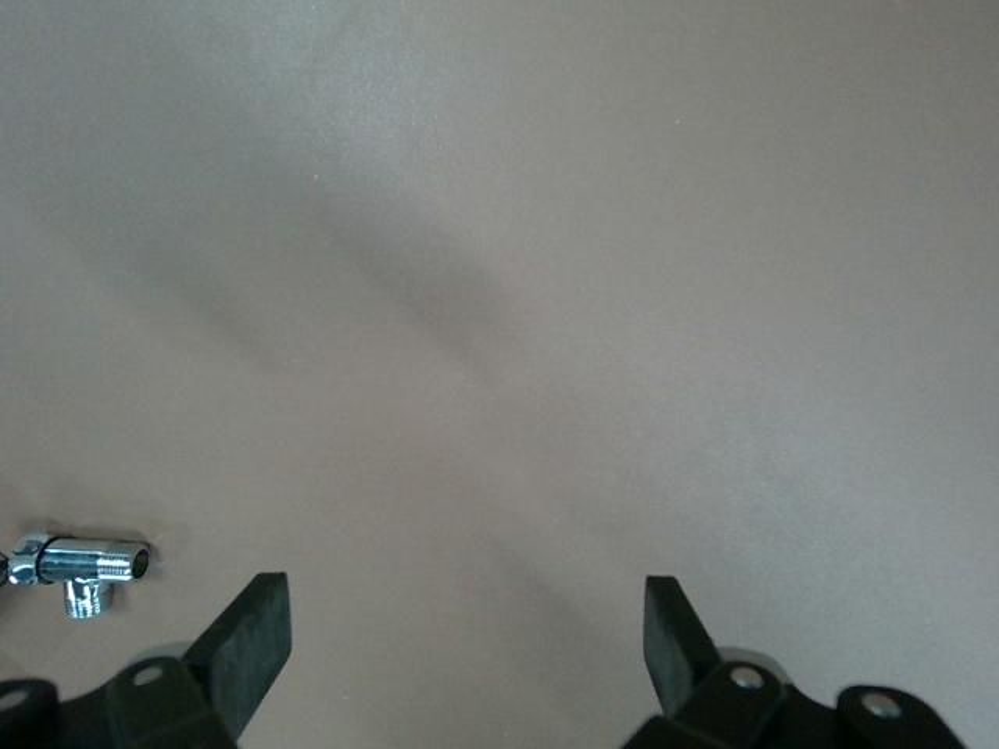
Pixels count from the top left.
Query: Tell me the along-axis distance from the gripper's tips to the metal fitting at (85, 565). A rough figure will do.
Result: Roughly 0.13 m ahead of the tips.
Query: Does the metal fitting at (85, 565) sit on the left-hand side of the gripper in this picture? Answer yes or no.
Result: yes
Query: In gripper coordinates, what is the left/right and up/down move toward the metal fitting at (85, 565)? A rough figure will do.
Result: Move the gripper 0.19 m to the left and 0.04 m down.
